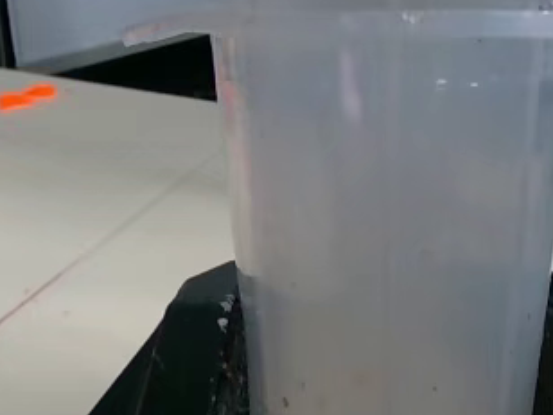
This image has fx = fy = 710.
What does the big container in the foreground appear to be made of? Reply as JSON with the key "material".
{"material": "plastic"}
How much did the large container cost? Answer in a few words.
Can't tell from the photo.
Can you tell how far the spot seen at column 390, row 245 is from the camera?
It's 2.7 in away.
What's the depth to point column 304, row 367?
I'd estimate 2.9 in.
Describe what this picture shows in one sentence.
A cloudy, translucent container with a rim fills much of the view, with dark parts beside its lower end and a pale surface with an orange mark to the left.
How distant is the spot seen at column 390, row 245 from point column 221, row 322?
Roughly 0.8 in in a straight line.
